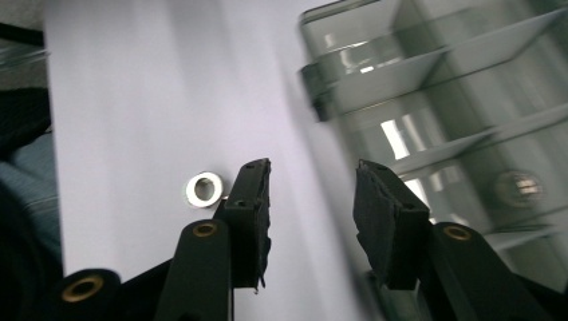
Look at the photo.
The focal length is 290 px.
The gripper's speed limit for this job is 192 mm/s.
How much distance separates the camera from the spot at (331, 99)? Tell me briefly.
It's roughly 155 mm from the lens.
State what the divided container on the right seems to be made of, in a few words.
Clear plastic
So how far away from us is the box at pixel (457, 100) in this picture? Tell me briefly.
174 mm or so.
Now find how far the spot at (517, 60) is from the box at pixel (457, 100). Tell me briefly.
I'd say 57 mm.
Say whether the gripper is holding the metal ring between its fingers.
No, the gripper's fingers are open with nothing held between them.
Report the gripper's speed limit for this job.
The gripper's speed limit for this job is 192 mm/s.
How far back from the lens is the spot at (557, 202)? Tell me briefly.
I'd estimate 161 mm.
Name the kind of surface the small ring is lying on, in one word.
Table
